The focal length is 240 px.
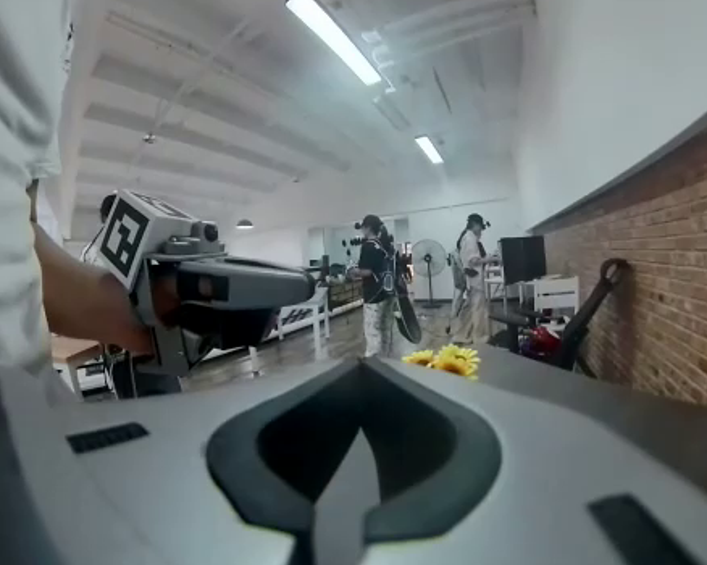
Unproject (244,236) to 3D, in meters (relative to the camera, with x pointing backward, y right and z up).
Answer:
(-5.666, -2.703, 1.080)

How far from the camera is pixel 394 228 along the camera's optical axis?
5.683m

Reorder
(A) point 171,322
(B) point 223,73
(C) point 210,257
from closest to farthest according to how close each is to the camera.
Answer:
1. (A) point 171,322
2. (C) point 210,257
3. (B) point 223,73

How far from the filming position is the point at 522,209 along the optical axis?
160.07 inches

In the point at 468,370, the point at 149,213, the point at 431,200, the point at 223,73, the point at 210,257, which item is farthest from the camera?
the point at 431,200

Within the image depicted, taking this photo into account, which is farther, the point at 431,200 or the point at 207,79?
the point at 431,200

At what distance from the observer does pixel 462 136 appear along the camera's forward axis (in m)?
3.713

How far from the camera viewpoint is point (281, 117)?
3425 millimetres

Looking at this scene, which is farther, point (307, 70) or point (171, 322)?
point (307, 70)

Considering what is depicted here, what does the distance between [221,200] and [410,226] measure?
4.866 metres

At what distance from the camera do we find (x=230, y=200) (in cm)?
567.9

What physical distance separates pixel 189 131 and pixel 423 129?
420.4cm

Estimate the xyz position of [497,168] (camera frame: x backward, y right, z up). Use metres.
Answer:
(-4.269, 3.056, 2.308)

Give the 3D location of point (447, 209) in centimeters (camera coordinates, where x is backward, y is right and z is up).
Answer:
(-496.6, 209.1, 158.1)

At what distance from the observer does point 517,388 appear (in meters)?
0.596

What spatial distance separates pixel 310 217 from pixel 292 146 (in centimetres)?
199.7

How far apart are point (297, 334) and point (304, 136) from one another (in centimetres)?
372.6

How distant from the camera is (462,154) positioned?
14.903 feet

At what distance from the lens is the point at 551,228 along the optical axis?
257.4 cm

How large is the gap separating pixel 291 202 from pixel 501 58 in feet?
17.952

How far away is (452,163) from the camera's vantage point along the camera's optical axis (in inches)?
185.28

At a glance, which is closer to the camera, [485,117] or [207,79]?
[207,79]

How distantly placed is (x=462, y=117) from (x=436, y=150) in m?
0.737
